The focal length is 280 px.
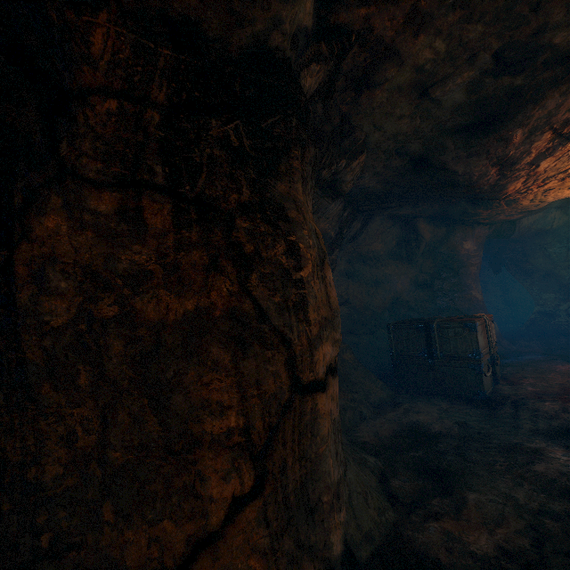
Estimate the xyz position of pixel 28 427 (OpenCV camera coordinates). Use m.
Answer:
(-1.90, 1.06, 2.11)

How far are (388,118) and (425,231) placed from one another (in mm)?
7151

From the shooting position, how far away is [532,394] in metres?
6.06

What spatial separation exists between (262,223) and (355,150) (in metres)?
3.45

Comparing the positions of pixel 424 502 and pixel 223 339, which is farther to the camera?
pixel 424 502

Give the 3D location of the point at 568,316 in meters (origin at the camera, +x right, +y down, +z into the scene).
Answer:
(13.15, 1.47, 13.21)

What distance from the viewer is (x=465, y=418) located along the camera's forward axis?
5.33 meters

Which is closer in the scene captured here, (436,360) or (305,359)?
(305,359)

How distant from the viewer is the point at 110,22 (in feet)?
6.06

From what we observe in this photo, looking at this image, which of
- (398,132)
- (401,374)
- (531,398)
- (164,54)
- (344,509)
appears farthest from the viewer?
(401,374)

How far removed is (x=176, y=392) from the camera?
6.45 ft

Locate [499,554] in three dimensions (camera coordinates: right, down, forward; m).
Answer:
(1.84, 2.32, 2.45)

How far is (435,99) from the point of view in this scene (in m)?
4.17

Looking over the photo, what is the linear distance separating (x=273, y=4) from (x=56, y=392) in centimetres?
327

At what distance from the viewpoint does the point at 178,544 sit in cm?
173

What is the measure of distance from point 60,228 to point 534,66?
5.79 meters

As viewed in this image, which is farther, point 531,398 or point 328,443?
point 531,398

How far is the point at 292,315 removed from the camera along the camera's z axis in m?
2.16

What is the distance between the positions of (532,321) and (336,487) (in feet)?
56.4

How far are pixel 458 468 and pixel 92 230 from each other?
4938 millimetres

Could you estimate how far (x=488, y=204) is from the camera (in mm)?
8133

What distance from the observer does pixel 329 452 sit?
2.33 metres

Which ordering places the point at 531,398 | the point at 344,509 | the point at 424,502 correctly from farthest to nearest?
the point at 531,398 → the point at 424,502 → the point at 344,509
